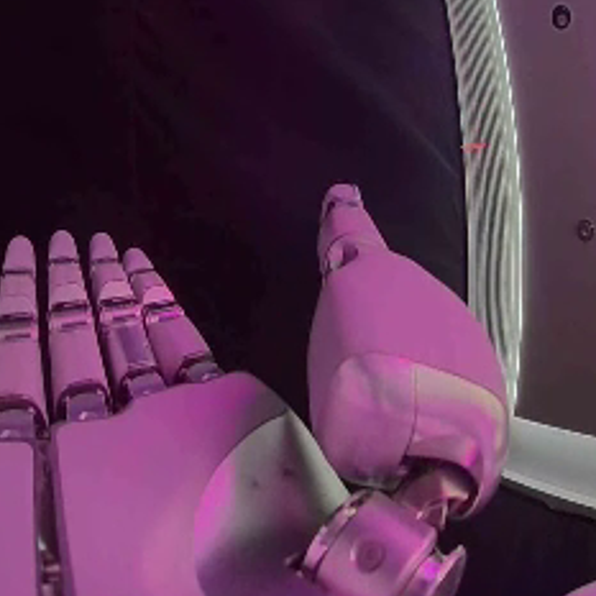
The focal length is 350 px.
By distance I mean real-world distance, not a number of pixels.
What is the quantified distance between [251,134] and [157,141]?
0.209m

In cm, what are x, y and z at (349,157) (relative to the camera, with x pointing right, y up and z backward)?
(14.1, 28.9, -87.5)

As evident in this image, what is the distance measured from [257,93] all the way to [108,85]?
31.7 centimetres

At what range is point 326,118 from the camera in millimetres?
807

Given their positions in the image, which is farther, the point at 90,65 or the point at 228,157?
the point at 228,157

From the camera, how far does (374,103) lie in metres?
0.935

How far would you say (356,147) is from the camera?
89.3 cm

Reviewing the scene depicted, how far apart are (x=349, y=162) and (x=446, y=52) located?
831 mm

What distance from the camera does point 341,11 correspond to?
32.11 inches

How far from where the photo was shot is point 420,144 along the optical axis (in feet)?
3.682

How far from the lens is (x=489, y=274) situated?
52.37 inches

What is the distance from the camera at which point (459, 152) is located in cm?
135.5

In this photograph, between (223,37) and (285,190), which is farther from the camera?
(285,190)

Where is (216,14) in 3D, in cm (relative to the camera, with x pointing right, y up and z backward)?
(-15.4, 45.6, -57.6)

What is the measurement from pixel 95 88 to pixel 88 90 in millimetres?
14

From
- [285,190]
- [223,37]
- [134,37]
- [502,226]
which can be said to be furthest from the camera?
[502,226]

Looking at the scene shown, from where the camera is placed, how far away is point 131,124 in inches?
19.68

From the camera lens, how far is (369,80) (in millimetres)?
912

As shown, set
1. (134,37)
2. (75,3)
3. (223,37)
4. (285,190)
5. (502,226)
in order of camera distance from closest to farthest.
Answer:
(75,3)
(134,37)
(223,37)
(285,190)
(502,226)

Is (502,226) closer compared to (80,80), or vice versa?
(80,80)

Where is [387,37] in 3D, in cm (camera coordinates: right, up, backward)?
(31.9, 64.7, -96.4)

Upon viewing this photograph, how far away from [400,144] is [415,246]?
27.5 centimetres

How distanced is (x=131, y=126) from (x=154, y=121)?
1.77 inches
